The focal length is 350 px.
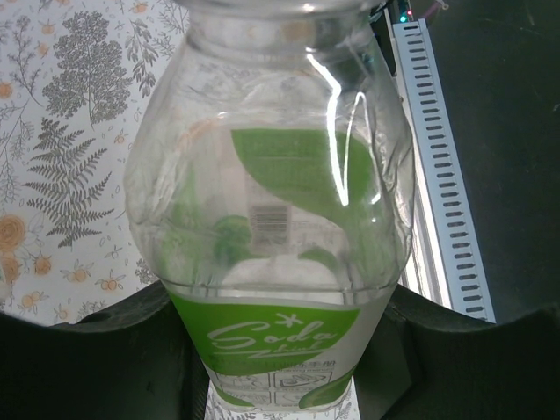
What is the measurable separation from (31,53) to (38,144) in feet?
0.401

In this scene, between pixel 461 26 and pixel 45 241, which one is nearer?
pixel 45 241

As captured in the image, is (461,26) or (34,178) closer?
(34,178)

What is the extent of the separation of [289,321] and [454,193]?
0.354m

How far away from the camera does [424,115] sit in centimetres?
39.2

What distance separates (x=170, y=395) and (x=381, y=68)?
0.402 m

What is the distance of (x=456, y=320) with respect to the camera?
0.073 meters

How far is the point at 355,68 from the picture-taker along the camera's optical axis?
15.16 inches

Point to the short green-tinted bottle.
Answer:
(272,201)

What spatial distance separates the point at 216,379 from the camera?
101 mm

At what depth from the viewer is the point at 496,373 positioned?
1.68 inches

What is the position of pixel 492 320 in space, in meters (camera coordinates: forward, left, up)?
(0.347, -0.216, -0.112)

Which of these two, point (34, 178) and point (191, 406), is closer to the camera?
point (191, 406)

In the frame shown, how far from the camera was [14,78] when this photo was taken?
41.1 centimetres

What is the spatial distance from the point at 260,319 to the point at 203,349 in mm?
24

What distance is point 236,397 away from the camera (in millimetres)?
106

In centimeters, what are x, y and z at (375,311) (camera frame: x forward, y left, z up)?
(8.1, -2.3, -2.4)

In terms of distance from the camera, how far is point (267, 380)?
9.5 cm
